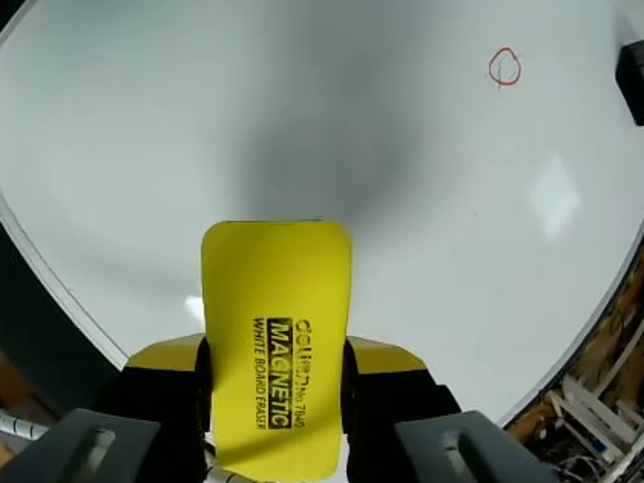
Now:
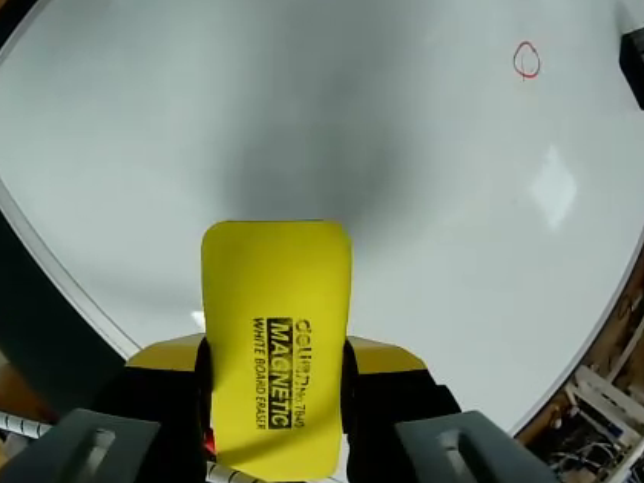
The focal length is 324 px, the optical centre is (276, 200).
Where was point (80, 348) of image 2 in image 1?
[54, 330]
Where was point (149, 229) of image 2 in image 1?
[115, 222]
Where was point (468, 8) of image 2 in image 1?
[447, 11]
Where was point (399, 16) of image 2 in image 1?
[369, 19]
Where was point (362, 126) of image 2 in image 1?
[320, 131]
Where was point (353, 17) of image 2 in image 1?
[320, 20]
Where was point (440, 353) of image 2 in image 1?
hidden
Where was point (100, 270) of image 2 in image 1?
[72, 258]
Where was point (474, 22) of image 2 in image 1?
[452, 26]
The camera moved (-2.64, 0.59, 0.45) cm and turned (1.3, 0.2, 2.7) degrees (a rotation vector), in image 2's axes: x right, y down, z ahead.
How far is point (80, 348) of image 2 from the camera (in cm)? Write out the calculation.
In image 1: (54, 330)
Lens distortion: too large to triangulate
Depth by eye: about 18.8 cm
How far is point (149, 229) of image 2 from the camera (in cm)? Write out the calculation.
In image 1: (115, 222)
Lens distortion: too large to triangulate
Depth by eye: about 18.2 cm
